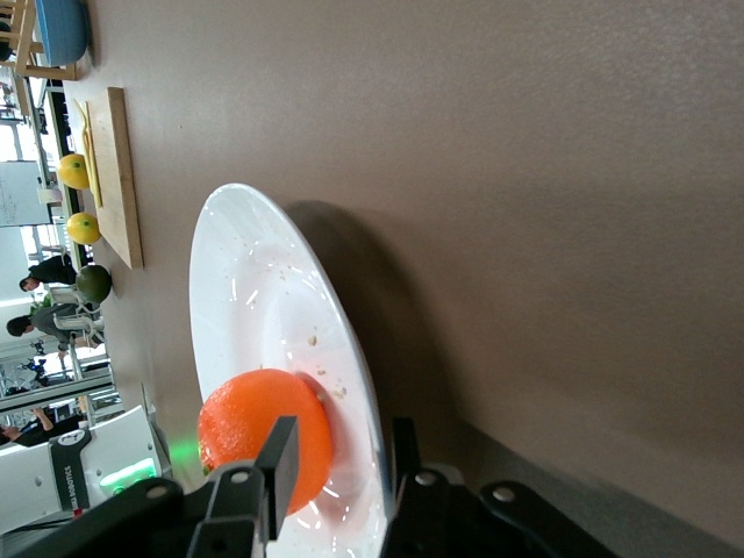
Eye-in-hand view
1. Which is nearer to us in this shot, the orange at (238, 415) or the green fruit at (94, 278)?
orange
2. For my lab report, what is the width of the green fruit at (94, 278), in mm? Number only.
72
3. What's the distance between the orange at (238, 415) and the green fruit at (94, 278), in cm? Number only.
92.9
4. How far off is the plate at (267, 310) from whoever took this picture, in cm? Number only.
26.5
